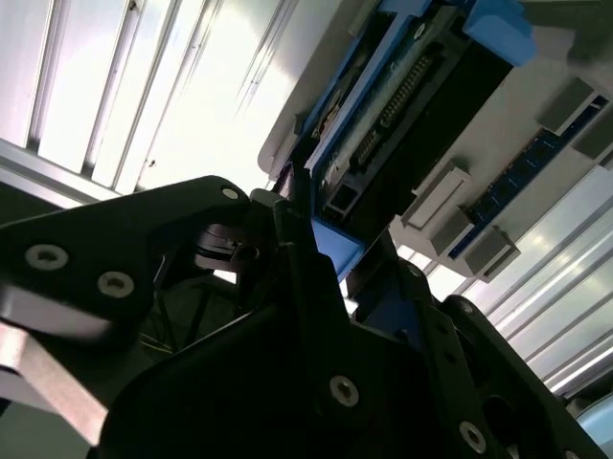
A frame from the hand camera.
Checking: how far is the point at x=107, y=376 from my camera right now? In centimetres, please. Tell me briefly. The point at x=107, y=376 lies at roughly 6.2 cm from the camera.
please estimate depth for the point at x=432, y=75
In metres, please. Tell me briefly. The point at x=432, y=75 has a depth from the camera of 0.102 m.
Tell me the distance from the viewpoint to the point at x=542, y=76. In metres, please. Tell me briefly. The camera is separated from the point at x=542, y=76 by 0.236 m.
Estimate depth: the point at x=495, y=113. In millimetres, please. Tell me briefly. The z-distance from the camera to the point at x=495, y=113 is 249 mm.
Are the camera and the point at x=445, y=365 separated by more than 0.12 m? No.
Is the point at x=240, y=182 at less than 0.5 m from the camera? Yes.
